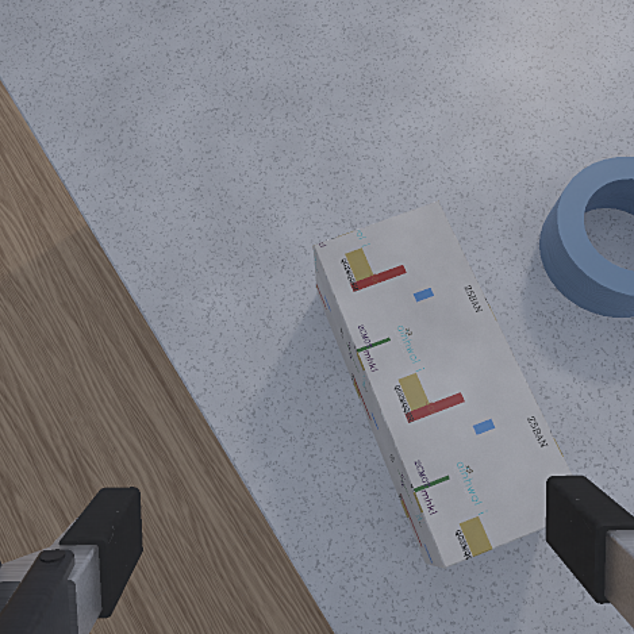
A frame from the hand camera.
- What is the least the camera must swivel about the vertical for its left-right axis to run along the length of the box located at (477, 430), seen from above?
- roughly 70 degrees
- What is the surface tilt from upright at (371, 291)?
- roughly 90 degrees
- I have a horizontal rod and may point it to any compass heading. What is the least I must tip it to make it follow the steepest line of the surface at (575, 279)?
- roughly 90 degrees
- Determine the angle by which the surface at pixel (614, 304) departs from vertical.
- roughly 0 degrees
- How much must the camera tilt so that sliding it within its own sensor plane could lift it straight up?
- roughly 72 degrees
